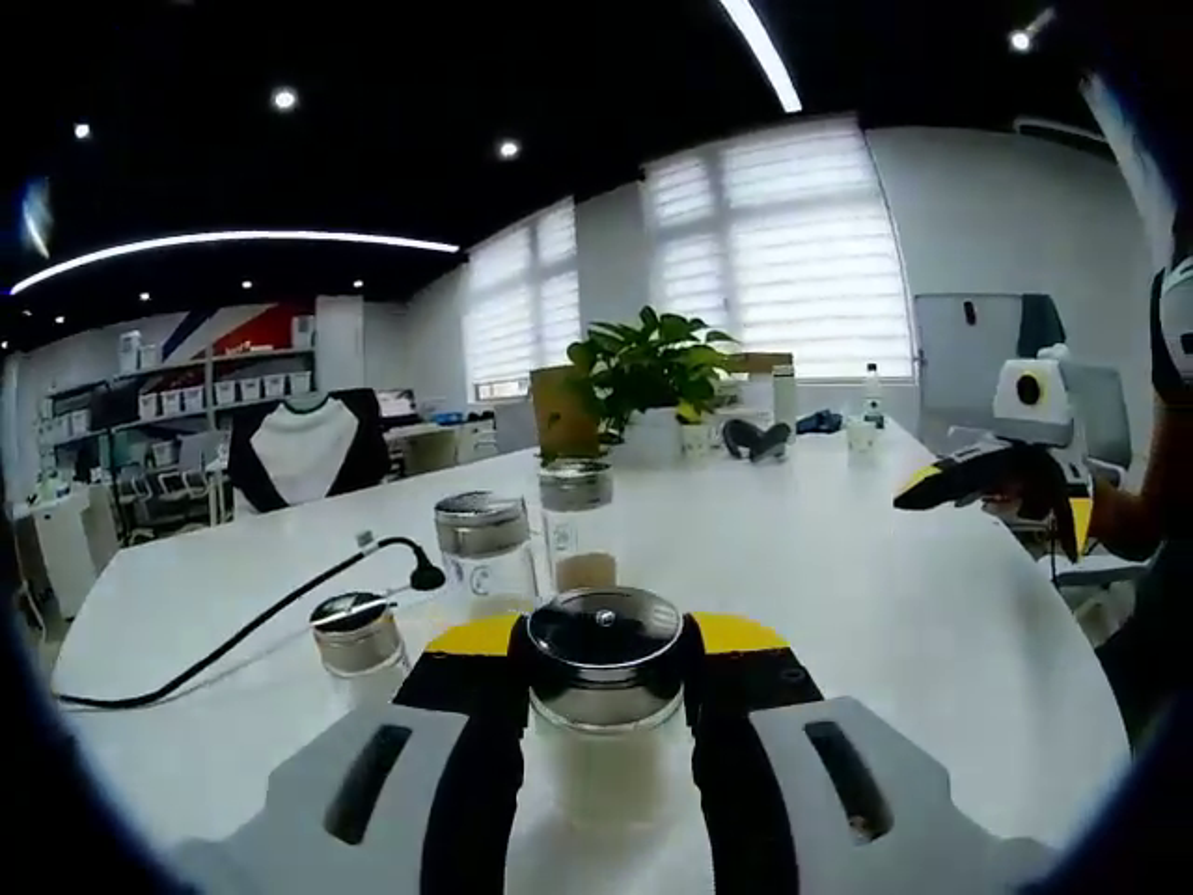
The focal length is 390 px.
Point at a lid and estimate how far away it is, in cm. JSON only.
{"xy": [573, 485], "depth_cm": 27.0}
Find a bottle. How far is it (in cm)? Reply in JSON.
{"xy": [871, 390], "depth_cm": 94.0}
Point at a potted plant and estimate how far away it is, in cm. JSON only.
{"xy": [644, 377], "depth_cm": 85.5}
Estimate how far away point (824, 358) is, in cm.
204.1
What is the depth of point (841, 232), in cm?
179.9
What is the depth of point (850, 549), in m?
0.357
